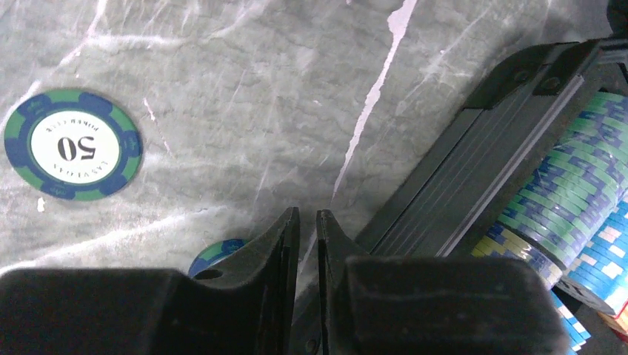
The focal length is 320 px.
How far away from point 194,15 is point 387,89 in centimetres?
8.7

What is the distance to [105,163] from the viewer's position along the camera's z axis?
0.388 ft

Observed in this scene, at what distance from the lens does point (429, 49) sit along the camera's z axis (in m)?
0.154

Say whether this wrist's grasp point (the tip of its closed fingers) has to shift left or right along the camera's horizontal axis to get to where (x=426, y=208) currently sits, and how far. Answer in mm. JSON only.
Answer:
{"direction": "right", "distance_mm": 52}

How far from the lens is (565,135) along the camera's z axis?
0.128 meters

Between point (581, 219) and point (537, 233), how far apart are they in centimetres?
1.8

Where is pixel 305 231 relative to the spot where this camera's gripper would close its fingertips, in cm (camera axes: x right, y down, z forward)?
(-0.1, 0.8, 0.9)

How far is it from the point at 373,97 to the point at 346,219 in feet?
0.201

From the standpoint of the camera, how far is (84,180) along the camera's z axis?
0.117 meters

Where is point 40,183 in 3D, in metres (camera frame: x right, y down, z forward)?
(-0.099, 0.003, 0.113)

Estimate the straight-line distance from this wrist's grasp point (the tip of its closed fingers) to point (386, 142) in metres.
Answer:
0.053

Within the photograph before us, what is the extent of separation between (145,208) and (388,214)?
0.107 metres

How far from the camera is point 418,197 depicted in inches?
5.75

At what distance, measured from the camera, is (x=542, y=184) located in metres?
0.125

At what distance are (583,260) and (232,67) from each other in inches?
6.94

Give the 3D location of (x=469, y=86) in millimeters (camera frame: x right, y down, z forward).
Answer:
(79, -47, 167)

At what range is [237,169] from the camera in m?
0.138

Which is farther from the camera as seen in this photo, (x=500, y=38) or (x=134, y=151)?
(x=500, y=38)

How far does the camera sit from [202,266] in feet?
0.462

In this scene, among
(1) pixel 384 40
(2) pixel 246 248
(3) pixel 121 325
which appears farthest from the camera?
(1) pixel 384 40

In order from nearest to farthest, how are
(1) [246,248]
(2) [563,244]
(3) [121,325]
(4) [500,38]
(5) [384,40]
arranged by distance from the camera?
(3) [121,325] < (1) [246,248] < (2) [563,244] < (5) [384,40] < (4) [500,38]

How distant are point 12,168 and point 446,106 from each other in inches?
7.25

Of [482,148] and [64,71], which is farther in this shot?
[482,148]

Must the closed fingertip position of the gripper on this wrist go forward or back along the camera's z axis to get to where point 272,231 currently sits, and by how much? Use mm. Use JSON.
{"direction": "back", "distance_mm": 40}

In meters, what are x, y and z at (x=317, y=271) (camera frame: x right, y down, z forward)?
(-0.001, 0.049, 0.167)

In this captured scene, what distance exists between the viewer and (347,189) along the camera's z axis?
0.524ft

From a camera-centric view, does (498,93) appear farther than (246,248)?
Yes
